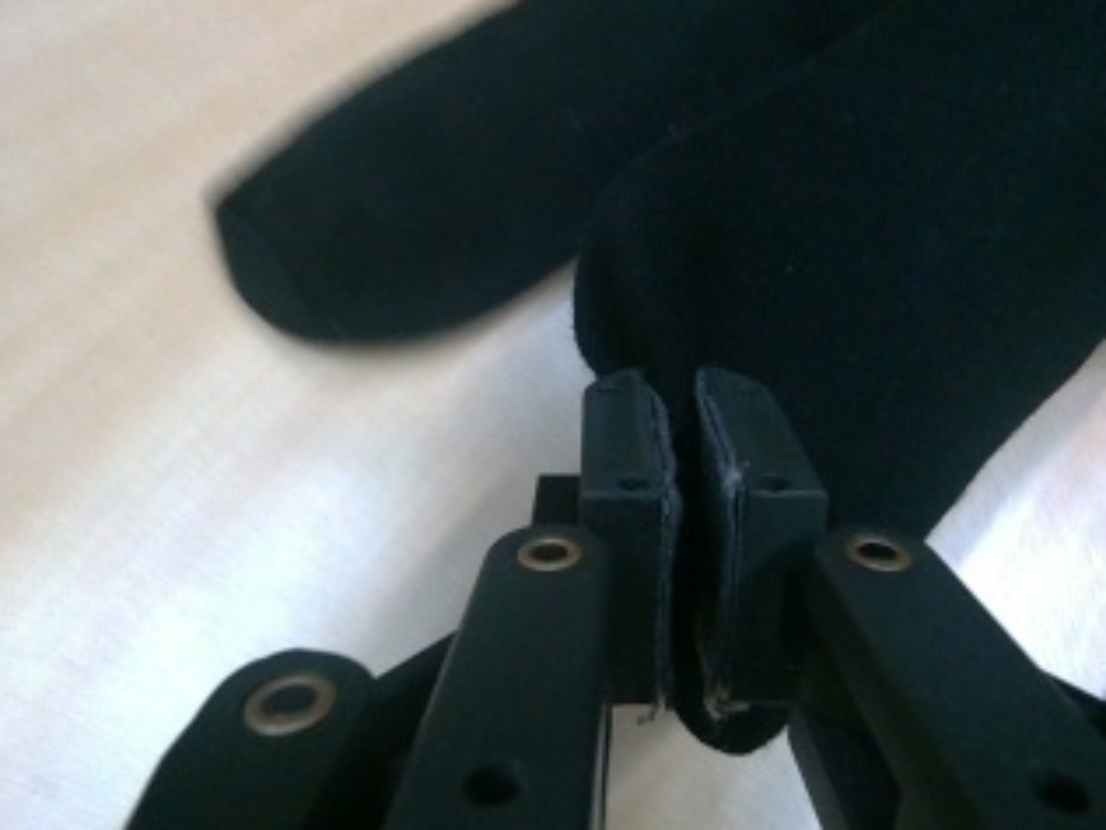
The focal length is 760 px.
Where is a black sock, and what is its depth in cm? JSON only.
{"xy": [890, 246], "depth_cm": 13.3}
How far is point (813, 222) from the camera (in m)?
0.130
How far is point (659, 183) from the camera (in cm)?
11.8
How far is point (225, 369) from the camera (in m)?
0.160
